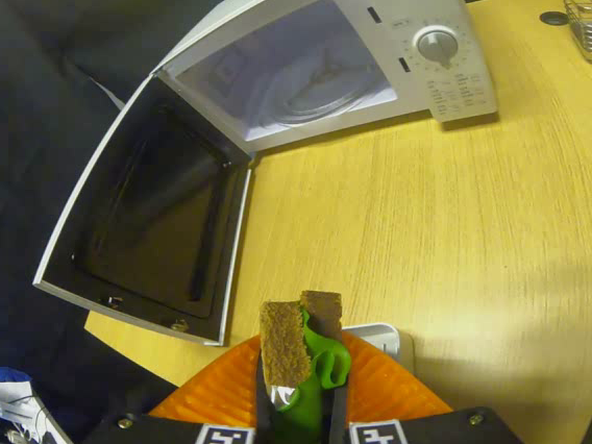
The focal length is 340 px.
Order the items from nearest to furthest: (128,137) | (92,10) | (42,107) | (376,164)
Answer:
(128,137), (376,164), (92,10), (42,107)

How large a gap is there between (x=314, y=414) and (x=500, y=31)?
620 millimetres

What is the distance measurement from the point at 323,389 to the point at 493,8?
28.24 inches

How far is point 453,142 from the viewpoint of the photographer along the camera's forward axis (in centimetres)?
35.7

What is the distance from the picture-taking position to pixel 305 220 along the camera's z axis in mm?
431

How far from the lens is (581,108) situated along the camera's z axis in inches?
10.60

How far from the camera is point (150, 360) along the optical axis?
0.466 meters

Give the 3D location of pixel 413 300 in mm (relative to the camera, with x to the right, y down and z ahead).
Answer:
(108, 85, 296)

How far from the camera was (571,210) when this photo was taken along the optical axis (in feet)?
0.788

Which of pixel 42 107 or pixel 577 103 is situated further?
pixel 42 107

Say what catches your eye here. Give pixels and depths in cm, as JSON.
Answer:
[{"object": "microwave", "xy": [344, 44], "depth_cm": 37.2}, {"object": "worktop", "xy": [563, 231], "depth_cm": 23.8}]

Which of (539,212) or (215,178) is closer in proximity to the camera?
(539,212)

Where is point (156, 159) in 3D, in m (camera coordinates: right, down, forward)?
(-0.167, -0.083, 0.380)

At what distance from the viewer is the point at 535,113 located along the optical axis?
0.308 meters

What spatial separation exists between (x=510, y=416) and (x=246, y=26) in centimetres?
49.0

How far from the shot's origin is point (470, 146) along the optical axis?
1.120ft

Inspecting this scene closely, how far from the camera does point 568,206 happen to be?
244 millimetres

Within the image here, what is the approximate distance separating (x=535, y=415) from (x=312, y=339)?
0.229 metres
